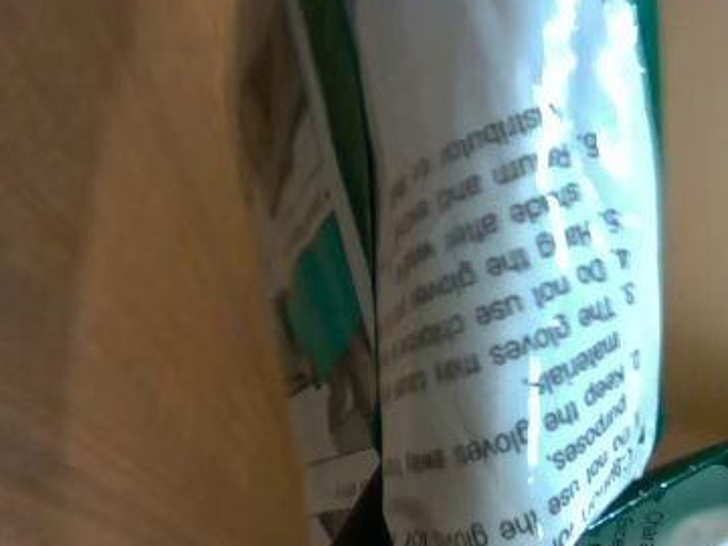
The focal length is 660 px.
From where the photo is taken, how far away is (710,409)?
667 millimetres

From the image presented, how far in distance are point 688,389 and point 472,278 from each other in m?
0.657

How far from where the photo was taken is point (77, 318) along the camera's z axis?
25.3 cm

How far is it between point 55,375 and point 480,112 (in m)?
0.220

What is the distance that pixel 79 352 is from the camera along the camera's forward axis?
259 millimetres

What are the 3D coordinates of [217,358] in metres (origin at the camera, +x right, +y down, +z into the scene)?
(-0.083, 0.049, 0.399)

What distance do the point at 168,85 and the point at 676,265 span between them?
353 mm

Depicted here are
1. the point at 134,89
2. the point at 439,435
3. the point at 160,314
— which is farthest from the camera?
the point at 160,314

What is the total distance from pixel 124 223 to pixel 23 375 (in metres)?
0.070

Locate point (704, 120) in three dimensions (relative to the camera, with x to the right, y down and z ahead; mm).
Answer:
(180, -81, 322)

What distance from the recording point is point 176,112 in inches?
11.79

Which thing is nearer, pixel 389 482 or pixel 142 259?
pixel 389 482

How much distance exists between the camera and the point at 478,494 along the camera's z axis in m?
0.062

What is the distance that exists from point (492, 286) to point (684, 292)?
47.1cm

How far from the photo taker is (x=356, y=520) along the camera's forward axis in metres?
0.073

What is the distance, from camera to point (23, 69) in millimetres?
203

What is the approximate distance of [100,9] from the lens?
0.762 ft

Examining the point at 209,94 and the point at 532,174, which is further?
the point at 209,94

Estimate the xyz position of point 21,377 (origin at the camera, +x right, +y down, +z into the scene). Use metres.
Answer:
(-0.108, 0.033, 0.228)

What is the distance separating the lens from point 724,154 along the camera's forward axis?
34.0 cm

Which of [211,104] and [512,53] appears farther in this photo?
[211,104]

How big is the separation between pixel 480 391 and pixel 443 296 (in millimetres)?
10

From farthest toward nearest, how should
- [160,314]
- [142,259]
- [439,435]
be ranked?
[160,314] > [142,259] > [439,435]
